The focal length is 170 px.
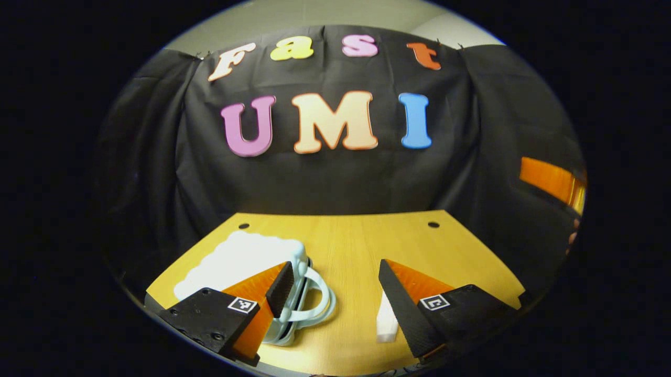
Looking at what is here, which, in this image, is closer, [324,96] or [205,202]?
[324,96]

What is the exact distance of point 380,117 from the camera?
49.7 centimetres

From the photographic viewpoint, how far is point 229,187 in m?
0.609

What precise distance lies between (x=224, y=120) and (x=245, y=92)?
0.479 feet

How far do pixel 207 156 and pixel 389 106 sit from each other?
754mm

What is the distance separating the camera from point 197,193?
635mm

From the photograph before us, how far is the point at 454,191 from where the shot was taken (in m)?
0.594

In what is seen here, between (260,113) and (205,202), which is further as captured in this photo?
(205,202)

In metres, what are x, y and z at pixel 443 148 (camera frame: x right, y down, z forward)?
(0.415, -0.183, 0.530)

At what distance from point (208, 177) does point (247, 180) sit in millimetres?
224

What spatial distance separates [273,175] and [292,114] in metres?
0.255

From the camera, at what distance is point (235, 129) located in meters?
0.514

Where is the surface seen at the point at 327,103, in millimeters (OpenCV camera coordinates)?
(-25, -324, 482)

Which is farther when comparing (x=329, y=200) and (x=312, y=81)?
(x=329, y=200)

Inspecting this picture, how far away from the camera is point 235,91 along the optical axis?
1.476 ft

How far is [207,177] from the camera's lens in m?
0.596

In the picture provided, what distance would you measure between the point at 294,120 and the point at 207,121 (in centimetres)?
40.2

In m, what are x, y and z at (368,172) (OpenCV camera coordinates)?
(0.115, -0.072, 0.570)

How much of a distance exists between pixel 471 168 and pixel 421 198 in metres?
0.287

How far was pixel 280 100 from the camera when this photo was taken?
1.554 feet

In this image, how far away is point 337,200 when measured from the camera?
2.008 ft
